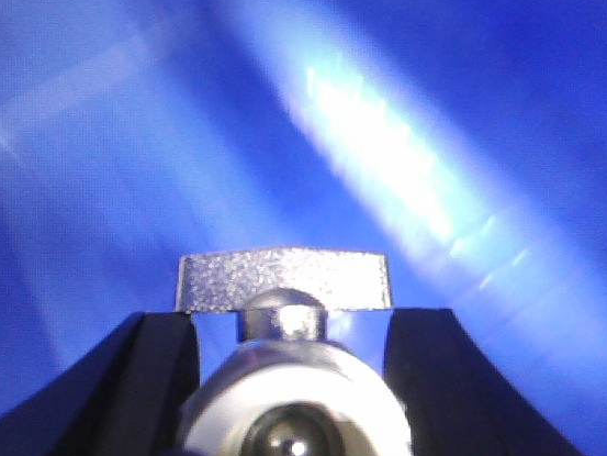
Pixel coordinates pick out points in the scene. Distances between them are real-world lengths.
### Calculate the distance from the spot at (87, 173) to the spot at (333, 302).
25.4 cm

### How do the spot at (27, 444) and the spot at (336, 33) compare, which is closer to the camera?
The spot at (27, 444)

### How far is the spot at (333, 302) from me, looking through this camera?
12.1 cm

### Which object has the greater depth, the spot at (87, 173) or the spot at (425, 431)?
The spot at (87, 173)

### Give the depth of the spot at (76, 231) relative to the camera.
31.5 cm

